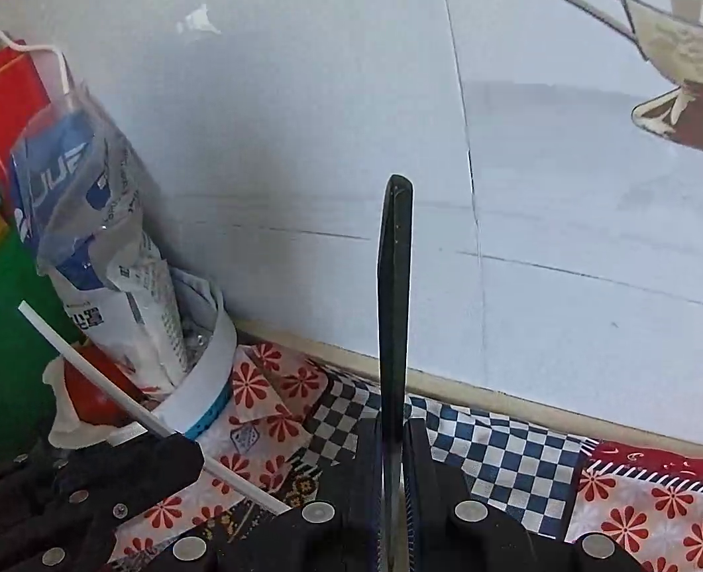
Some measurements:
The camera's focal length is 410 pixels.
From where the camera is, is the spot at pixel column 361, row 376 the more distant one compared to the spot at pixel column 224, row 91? Yep.
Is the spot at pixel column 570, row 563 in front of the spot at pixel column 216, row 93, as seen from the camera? Yep.
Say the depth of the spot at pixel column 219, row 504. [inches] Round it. I'd say 12 inches.
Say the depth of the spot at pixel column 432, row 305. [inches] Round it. Its depth is about 10 inches.
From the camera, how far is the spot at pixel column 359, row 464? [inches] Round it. Looks like 4 inches.
